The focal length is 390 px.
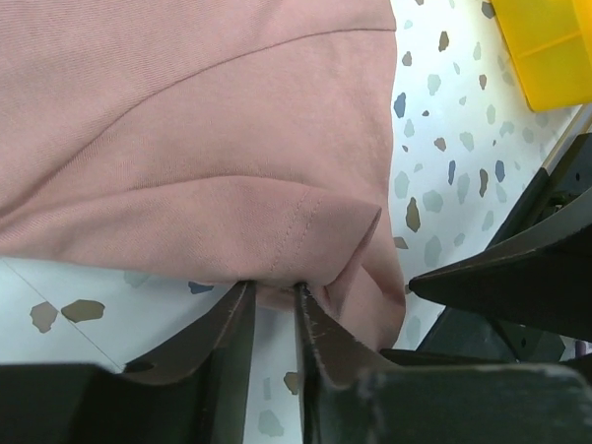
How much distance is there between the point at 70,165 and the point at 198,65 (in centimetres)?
6.6

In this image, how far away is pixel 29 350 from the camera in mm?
132

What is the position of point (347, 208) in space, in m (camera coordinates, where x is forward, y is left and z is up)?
(0.147, -0.020, 0.005)

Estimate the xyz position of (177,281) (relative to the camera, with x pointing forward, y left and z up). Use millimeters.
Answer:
(158, 49, -24)

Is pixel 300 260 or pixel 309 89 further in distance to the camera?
pixel 309 89

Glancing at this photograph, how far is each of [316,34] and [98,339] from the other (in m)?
0.166

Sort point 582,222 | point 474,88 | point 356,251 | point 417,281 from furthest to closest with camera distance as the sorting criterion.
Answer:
point 474,88
point 417,281
point 356,251
point 582,222

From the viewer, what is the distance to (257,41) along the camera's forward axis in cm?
17.6

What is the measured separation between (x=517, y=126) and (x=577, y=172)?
0.240 feet

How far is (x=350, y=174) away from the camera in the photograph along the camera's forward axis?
0.657 ft

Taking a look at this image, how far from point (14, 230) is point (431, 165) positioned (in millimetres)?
214

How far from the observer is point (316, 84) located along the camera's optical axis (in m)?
0.190

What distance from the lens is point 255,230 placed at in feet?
0.460

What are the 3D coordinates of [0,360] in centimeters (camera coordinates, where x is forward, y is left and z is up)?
(12.8, 10.0, -4.7)

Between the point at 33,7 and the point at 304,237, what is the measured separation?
120mm

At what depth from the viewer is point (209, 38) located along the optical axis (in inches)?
6.44

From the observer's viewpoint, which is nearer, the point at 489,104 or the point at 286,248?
the point at 286,248

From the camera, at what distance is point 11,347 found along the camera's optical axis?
129 millimetres

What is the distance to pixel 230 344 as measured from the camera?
10.2cm

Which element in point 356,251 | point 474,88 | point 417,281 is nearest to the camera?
point 356,251

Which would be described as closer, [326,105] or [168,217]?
[168,217]

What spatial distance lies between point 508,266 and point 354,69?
0.399 ft

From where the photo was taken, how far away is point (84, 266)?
14.1cm
